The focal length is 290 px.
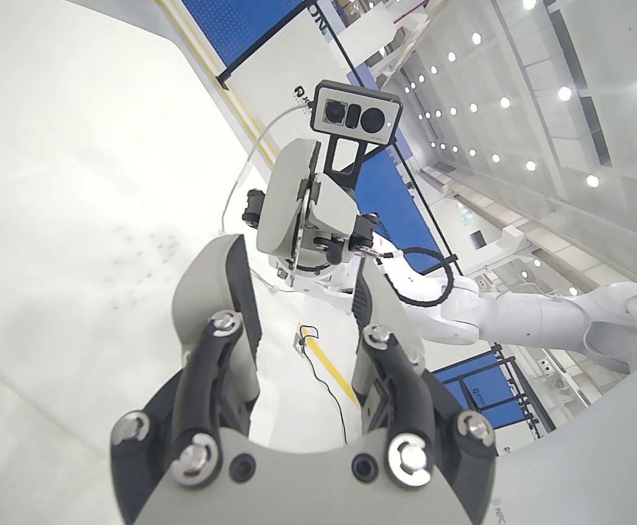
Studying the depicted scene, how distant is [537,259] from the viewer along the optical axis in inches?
220.01

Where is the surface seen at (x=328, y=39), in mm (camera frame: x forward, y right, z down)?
(2712, 99, -2102)

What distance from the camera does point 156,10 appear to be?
2.222m

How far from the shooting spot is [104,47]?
1.214 feet

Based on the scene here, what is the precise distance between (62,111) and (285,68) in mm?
2930

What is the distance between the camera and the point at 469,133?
627.8 centimetres

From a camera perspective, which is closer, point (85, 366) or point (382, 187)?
point (85, 366)

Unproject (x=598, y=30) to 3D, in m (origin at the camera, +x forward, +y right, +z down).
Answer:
(3.070, 3.231, -2.680)

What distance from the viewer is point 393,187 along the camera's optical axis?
3.069 m

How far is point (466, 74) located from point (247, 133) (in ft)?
15.944

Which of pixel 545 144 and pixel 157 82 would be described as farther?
pixel 545 144

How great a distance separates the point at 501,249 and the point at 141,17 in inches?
253.85

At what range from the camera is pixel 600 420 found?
0.324 meters

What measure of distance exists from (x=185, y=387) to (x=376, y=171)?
10.405 ft

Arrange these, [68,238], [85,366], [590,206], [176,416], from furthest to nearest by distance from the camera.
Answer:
[590,206] → [68,238] → [85,366] → [176,416]

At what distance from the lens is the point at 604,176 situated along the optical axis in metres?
4.058

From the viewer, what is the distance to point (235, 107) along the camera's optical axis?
113.26 inches

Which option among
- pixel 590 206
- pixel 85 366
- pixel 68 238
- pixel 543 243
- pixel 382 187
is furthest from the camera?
pixel 543 243

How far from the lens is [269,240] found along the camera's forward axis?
5.83 inches

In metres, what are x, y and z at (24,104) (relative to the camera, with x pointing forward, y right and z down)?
(0.235, -0.264, -0.142)

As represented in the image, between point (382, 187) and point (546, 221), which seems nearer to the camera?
point (382, 187)

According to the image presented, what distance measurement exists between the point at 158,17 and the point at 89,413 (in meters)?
3.091

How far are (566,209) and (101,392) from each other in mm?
6562
